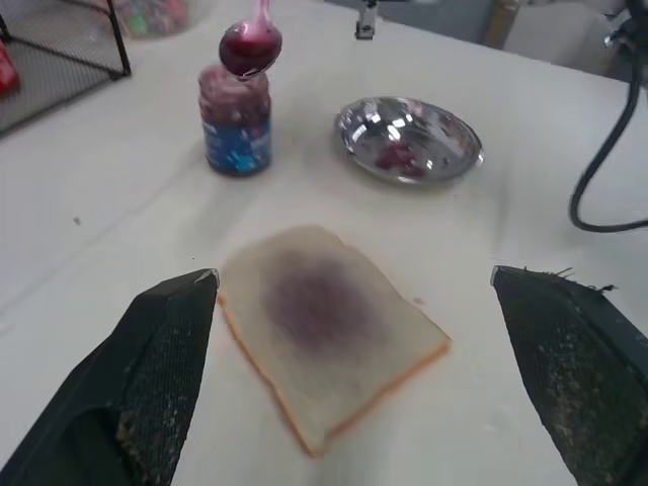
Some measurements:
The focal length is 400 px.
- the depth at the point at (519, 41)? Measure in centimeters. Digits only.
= 79.5
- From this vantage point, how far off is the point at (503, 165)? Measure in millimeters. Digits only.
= 393
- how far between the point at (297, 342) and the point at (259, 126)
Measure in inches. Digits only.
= 7.0
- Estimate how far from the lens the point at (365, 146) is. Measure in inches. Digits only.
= 15.4
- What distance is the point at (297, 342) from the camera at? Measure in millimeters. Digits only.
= 232
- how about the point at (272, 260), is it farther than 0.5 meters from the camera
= no
